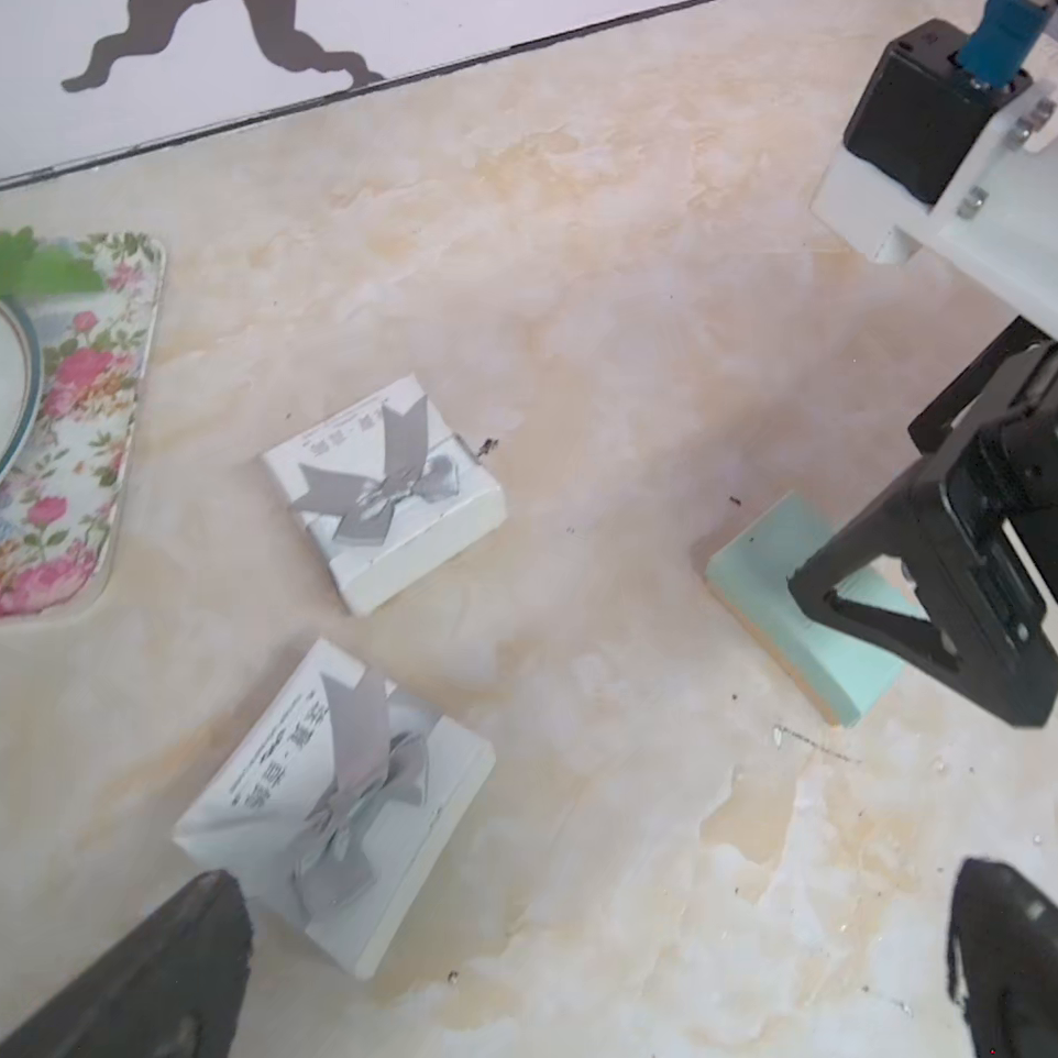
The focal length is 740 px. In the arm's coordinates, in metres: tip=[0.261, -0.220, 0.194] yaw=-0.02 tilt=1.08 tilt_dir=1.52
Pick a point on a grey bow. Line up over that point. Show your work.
Grey bow: at (382, 766)
Spot straight below the gripper: (568, 993)
Gap right in the image ≈ -0.062 m
Gap up in the image ≈ 0.057 m
Image right, in the arm's axes = (cos(yaw), sin(yaw)) = (cos(-0.02), sin(-0.02)) = (1.000, -0.020)
Image up, in the arm's axes = (-sin(yaw), cos(yaw)) = (0.020, 1.000)
Move = gap right · image right + gap up · image up = -0.062 · (1.000, -0.020) + 0.057 · (0.020, 1.000) = (-0.061, 0.058) m
New position = tip + move = (0.261, -0.220) + (-0.061, 0.058) = (0.200, -0.162) m
Length of the move = √((-0.061)² + 0.058²) = 0.084 m
Already lined up (within 0.02 m)? 0.084 ≥ 0.02, so no
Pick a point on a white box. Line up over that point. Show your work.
White box: at (389, 491)
Spot straight below the gripper: (568, 993)
Gap right in the image ≈ -0.075 m
Gap up in the image ≈ 0.159 m
Image right, in the arm's axes = (cos(yaw), sin(yaw)) = (cos(-0.02), sin(-0.02)) = (1.000, -0.020)
Image up, in the arm's axes = (-sin(yaw), cos(yaw)) = (0.020, 1.000)
Move = gap right · image right + gap up · image up = -0.075 · (1.000, -0.020) + 0.159 · (0.020, 1.000) = (-0.072, 0.161) m
New position = tip + move = (0.261, -0.220) + (-0.072, 0.161) = (0.189, -0.059) m
Length of the move = √((-0.072)² + 0.161²) = 0.176 m
Already lined up (within 0.02 m)? 0.176 ≥ 0.02, so no
